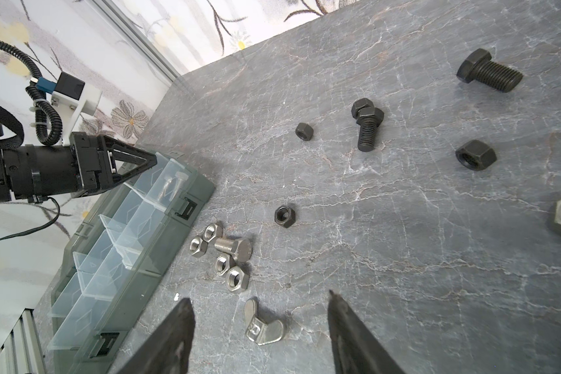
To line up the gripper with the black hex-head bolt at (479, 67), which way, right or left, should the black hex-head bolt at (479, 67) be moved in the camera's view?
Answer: left
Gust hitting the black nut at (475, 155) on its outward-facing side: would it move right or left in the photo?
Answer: left
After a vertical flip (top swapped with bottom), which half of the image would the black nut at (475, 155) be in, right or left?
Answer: right
